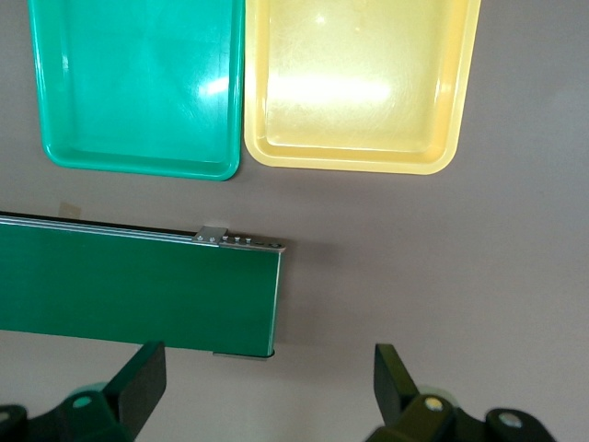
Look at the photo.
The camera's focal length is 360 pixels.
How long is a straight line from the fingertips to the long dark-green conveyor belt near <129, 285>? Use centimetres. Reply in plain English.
The separation between the fingertips and the long dark-green conveyor belt near <129, 285> measures 35.2cm.

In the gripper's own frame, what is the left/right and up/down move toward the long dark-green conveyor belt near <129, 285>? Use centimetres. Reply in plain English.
To line the gripper up with the long dark-green conveyor belt near <129, 285> in its own frame, it should move 20.0cm left and 5.4cm down.

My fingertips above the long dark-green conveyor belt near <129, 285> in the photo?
No.

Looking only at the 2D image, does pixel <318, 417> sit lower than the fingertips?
Yes.

